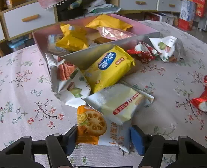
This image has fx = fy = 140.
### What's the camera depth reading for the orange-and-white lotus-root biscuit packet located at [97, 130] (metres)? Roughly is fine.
Roughly 0.13 m.

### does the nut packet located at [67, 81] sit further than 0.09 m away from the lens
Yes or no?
Yes.

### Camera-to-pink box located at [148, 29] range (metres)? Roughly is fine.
Roughly 0.31 m.

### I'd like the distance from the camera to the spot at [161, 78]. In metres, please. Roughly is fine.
Roughly 0.23 m.

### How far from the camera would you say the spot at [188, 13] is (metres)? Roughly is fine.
Roughly 1.34 m.

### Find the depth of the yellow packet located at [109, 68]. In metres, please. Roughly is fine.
Roughly 0.20 m.

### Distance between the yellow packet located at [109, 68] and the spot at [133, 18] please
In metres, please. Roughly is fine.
Roughly 1.43 m.

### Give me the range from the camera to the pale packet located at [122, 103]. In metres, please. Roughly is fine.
Roughly 0.17 m.

